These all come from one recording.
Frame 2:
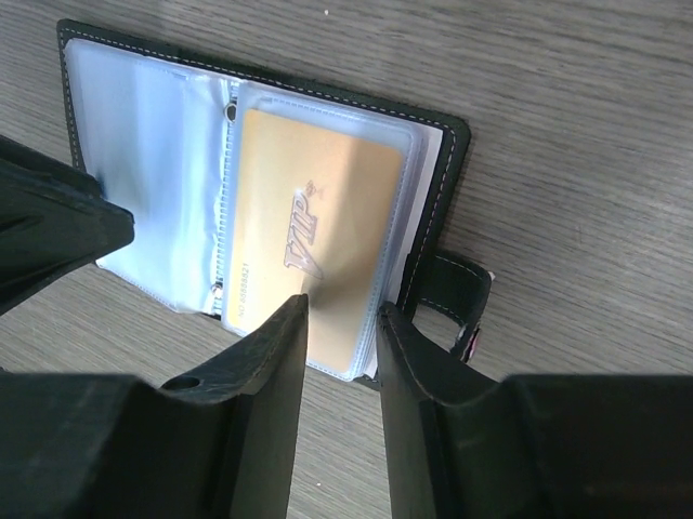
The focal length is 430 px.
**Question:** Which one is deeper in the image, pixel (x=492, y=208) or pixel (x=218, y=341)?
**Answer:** Pixel (x=218, y=341), by depth.

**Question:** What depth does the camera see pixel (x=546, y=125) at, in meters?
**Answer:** 0.115 meters from the camera.

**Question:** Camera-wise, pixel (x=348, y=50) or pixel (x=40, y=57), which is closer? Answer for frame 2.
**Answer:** Pretty sure it's pixel (x=348, y=50).

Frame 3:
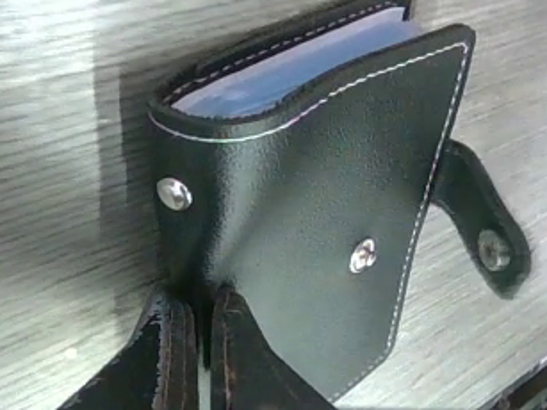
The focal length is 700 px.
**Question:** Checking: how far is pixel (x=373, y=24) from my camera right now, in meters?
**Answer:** 0.146 meters from the camera.

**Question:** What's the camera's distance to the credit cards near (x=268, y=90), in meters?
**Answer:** Approximately 0.125 meters.

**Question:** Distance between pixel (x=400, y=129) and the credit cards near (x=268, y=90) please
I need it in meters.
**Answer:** It's about 0.036 meters.

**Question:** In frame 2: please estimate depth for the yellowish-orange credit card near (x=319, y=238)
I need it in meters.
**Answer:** Around 0.143 meters.

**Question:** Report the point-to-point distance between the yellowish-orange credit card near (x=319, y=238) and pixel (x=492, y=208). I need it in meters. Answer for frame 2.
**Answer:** About 0.056 meters.

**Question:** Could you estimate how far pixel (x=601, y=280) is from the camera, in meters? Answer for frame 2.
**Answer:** Depth: 0.124 meters.

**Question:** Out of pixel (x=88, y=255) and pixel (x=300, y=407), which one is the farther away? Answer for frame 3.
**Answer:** Pixel (x=88, y=255) lies farther out.

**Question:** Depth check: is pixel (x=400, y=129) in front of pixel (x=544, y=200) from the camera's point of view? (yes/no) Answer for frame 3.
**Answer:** Yes

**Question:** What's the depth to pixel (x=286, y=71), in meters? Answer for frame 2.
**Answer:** 0.137 meters, roughly.

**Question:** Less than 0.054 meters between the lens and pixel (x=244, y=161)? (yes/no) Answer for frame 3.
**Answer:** No

